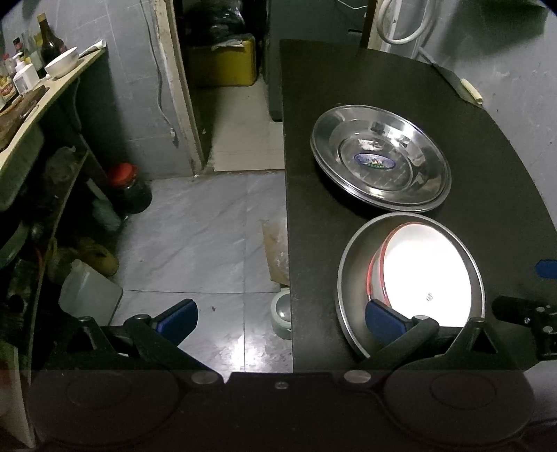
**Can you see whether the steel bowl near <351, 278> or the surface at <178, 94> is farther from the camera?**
The surface at <178, 94>.

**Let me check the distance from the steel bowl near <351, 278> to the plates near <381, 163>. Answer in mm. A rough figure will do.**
168 mm.

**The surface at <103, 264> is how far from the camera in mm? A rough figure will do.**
877 mm.

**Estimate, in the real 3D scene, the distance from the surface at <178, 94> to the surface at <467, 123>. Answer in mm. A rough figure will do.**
925 mm.

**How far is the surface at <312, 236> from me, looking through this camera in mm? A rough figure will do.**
234 mm.

